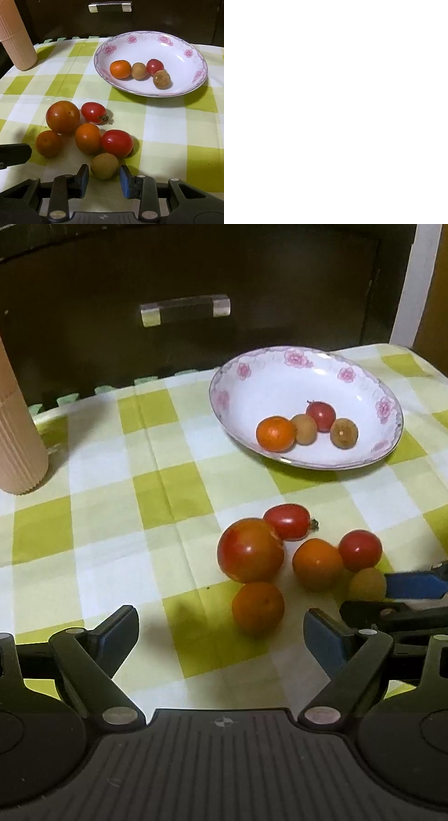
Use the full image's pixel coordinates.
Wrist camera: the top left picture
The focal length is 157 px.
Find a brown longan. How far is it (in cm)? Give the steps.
Position in the image: (104, 168)
Opposite edges: (92, 173), (118, 159)
Apparent size = √((118 - 92)² + (173 - 159)²) = 30 px
True size ≈ 3.0 cm
Distance from the camera = focal length · true size / apparent size = 157 · 3.0 / 30 = 15.7 cm
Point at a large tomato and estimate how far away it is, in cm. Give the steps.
Position in the image: (62, 116)
Opposite edges: (55, 132), (70, 102)
Apparent size = √((70 - 55)² + (132 - 102)²) = 34 px
True size ≈ 4.1 cm
Distance from the camera = focal length · true size / apparent size = 157 · 4.1 / 34 = 18.9 cm
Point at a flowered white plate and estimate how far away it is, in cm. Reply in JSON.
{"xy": [175, 49], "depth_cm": 24.2}
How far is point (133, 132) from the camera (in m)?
0.194
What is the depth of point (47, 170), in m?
0.182
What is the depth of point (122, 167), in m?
0.129
